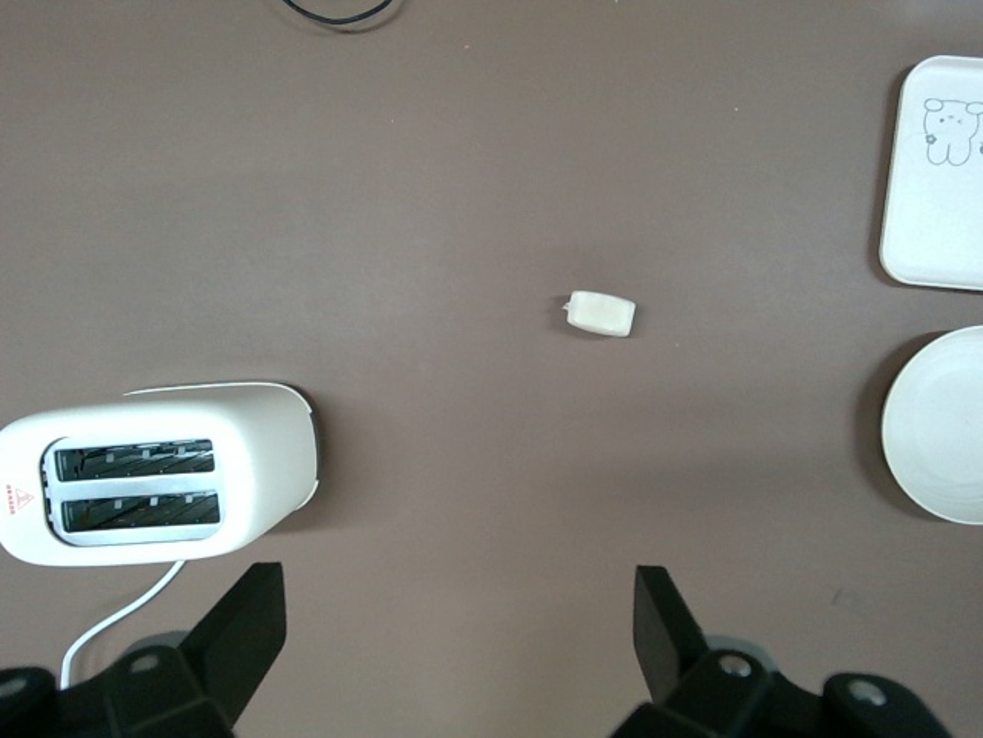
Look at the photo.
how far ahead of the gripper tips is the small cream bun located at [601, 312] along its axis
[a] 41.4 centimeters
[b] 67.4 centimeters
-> a
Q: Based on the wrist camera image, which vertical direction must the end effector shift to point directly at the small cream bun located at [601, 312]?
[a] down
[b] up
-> b
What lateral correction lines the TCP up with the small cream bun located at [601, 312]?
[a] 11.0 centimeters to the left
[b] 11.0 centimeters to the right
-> b
